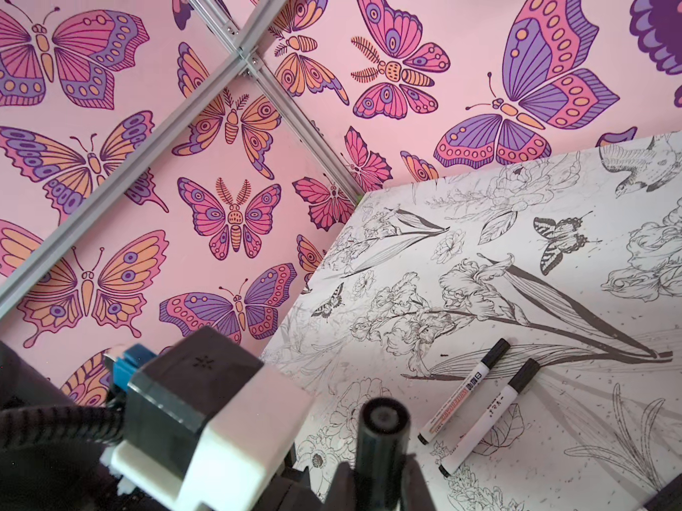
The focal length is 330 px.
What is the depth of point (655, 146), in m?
0.396
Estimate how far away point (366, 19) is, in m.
0.516
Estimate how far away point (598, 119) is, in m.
0.440
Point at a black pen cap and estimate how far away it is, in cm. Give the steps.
Position in the image: (385, 416)
Edges: (355, 460), (402, 467)
Apparent size = sqrt((402 - 355)**2 + (467 - 460)**2) = 48 px
Actual size ~ 1.2 cm
Depth = focal length * actual size / apparent size = 330 * 1.2 / 48 = 8.2 cm
